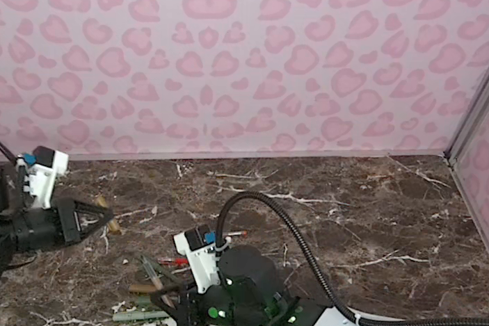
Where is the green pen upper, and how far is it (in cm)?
(185, 283), 75.4 cm
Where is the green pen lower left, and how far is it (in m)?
(132, 315), 0.963 m
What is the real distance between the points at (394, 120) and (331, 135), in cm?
14.2
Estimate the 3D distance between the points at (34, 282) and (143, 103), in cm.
45.1
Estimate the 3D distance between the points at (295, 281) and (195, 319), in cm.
35.1
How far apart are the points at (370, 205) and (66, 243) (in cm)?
72.3
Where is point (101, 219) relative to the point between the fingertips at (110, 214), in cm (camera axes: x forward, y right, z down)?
-2.1, -1.0, 0.8
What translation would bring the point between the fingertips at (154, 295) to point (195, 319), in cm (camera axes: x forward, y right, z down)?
-8.4, 6.1, 1.9
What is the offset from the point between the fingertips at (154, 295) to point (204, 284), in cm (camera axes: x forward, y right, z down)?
-7.4, 7.5, -2.8
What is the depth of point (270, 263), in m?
0.65
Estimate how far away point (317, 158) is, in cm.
122.8
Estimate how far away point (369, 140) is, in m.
1.24
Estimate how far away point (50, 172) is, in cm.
74.3
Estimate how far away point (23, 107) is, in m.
1.16
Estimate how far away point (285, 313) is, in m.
0.66
